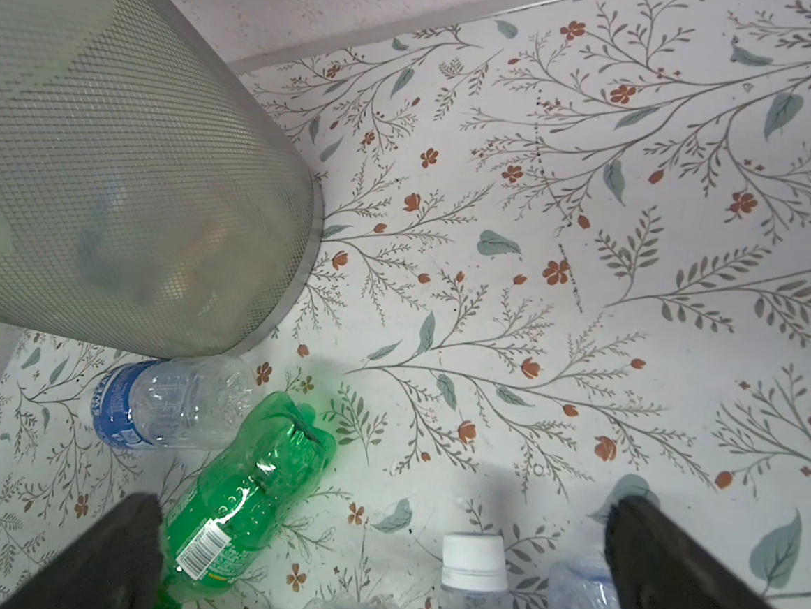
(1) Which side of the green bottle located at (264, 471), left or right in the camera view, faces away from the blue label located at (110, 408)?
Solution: right
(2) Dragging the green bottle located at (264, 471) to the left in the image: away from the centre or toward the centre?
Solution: away from the centre
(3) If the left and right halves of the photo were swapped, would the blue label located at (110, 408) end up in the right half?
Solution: yes
